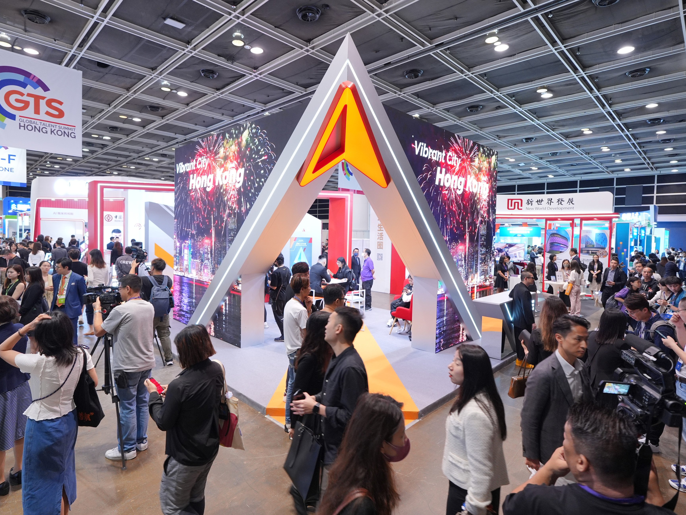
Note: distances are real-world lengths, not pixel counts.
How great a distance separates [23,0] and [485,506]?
7.79 metres

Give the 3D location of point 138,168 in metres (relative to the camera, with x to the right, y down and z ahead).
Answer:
(-10.47, -4.53, 20.07)

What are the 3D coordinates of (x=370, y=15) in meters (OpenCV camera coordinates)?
(0.39, -3.58, 6.02)

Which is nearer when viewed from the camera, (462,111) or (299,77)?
(299,77)

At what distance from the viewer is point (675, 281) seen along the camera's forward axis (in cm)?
508

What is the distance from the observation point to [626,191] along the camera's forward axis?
72.1 feet

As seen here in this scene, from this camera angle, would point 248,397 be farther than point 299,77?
No

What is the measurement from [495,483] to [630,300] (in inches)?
108

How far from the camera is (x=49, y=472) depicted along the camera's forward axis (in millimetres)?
2116

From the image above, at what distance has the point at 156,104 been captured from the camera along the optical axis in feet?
33.5

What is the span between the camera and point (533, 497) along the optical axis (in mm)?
1258

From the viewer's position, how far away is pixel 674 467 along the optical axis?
139 inches

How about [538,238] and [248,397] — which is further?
[538,238]

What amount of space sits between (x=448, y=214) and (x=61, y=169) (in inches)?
880

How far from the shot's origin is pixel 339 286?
10.7 ft

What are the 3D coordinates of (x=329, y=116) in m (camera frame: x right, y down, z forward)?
(-0.16, -1.59, 4.53)

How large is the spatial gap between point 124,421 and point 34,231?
51.3 feet

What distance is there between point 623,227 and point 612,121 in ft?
20.6

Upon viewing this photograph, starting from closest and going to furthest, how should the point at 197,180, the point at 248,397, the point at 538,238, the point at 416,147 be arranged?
the point at 248,397
the point at 416,147
the point at 197,180
the point at 538,238

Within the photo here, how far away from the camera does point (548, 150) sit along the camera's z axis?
15428mm

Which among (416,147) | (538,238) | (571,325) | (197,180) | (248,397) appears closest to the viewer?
(571,325)

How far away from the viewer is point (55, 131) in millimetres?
5555

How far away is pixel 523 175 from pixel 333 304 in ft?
71.3
